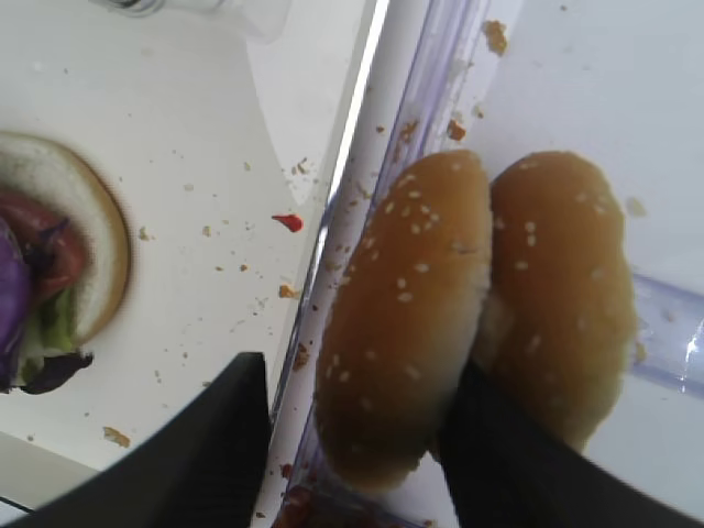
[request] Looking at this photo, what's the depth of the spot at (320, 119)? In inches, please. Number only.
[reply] 7.4
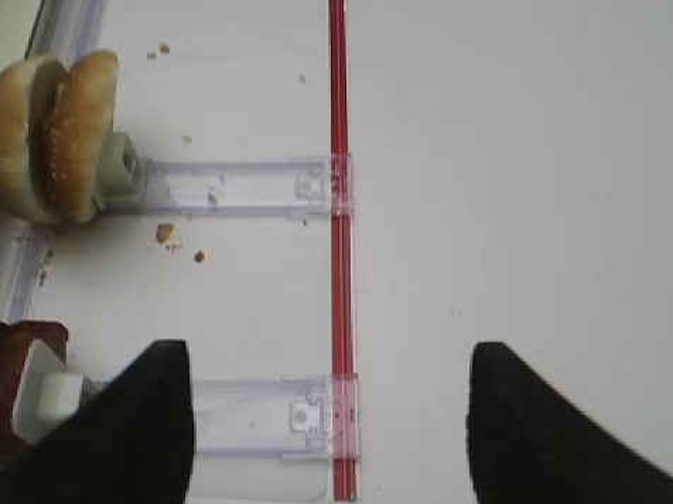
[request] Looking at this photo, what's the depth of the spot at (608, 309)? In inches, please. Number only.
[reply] 14.1
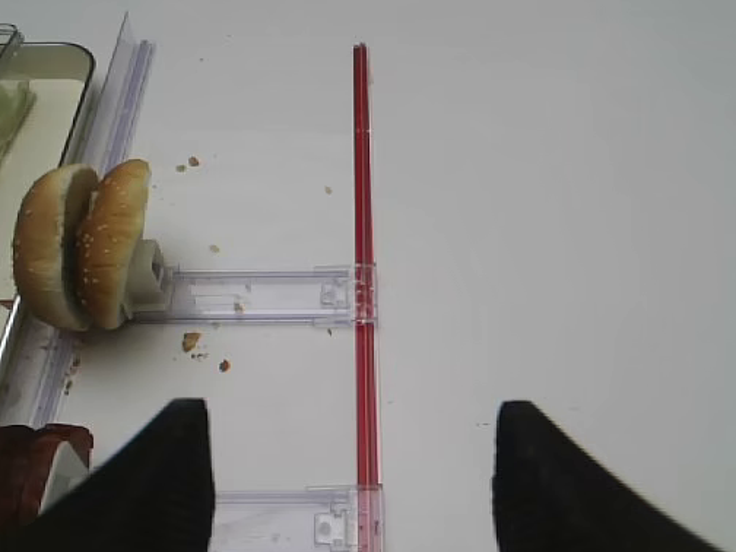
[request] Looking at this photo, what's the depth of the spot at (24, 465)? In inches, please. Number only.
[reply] 11.2
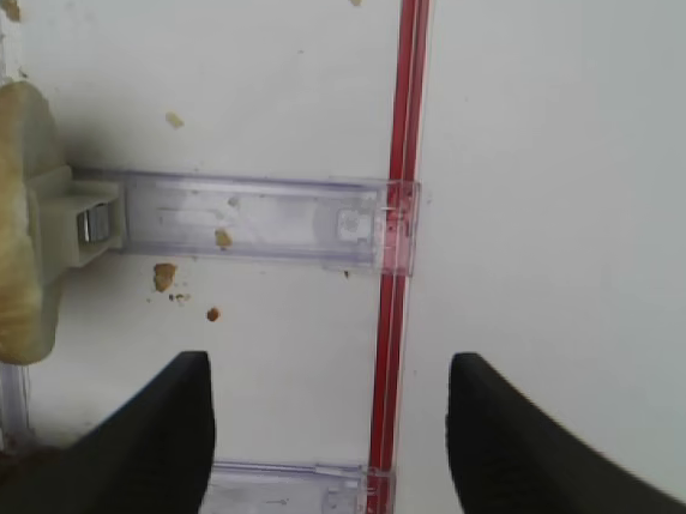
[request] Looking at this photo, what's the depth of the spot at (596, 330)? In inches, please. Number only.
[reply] 9.8
